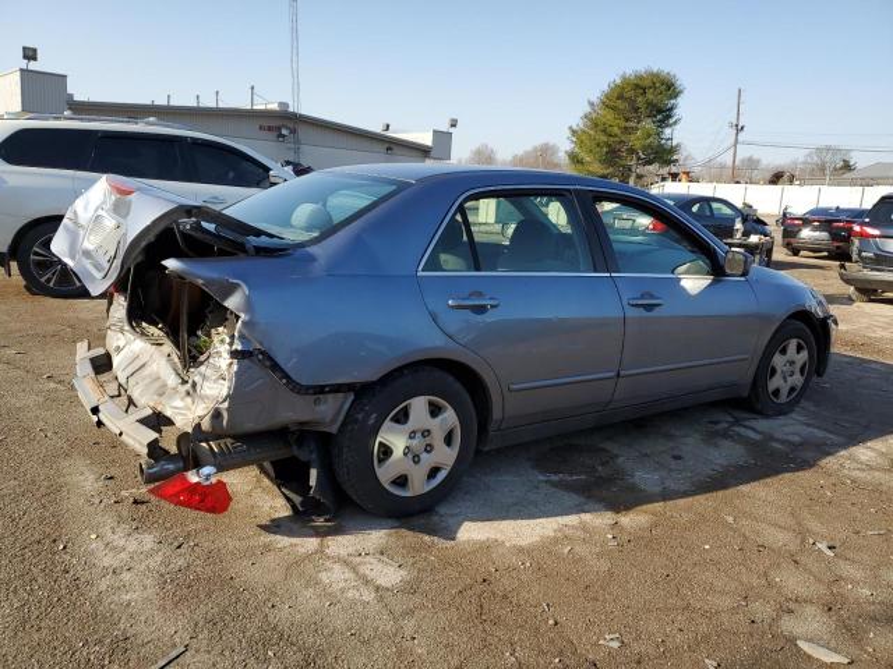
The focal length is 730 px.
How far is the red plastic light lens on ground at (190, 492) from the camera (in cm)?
281.6
